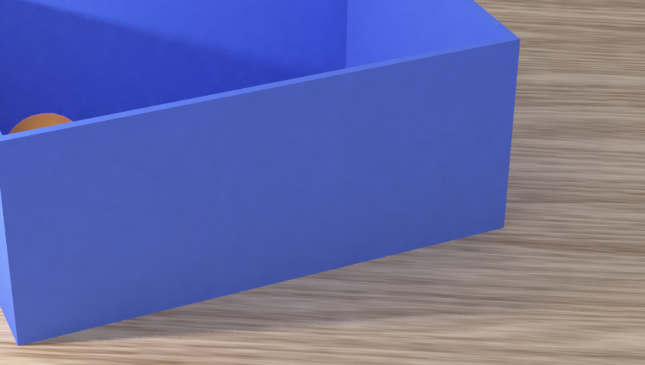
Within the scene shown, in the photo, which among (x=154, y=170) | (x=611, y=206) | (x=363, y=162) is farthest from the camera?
(x=611, y=206)

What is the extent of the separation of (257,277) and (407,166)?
142 mm

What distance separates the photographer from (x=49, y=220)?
1.09 m

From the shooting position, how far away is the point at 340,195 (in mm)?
1184

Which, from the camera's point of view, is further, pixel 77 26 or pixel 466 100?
pixel 77 26

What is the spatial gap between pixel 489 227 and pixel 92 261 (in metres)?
0.33

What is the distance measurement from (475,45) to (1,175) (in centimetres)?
36.3

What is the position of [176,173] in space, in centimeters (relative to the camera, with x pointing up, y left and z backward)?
(0.6, 10.4, -111.3)

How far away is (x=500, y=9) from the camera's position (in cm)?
161.9

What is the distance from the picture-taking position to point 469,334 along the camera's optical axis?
1.15m

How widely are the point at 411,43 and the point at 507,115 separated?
0.16m

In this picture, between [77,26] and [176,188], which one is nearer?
[176,188]

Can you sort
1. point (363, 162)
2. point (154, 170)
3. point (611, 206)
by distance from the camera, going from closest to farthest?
point (154, 170), point (363, 162), point (611, 206)

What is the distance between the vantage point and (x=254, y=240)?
1172 millimetres

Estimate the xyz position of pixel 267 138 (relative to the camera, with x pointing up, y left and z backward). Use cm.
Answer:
(3.1, 4.0, -113.1)

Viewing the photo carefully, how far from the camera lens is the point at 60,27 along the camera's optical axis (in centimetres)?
134.9

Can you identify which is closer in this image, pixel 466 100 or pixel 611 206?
pixel 466 100

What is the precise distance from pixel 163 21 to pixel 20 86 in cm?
13.8

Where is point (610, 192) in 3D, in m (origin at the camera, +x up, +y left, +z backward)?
(-0.009, -0.242, -1.318)

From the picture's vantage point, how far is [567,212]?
4.236ft

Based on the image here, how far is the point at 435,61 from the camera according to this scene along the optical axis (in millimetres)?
1159

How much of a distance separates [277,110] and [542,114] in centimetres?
38.7

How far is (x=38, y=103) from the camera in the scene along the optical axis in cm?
137.6
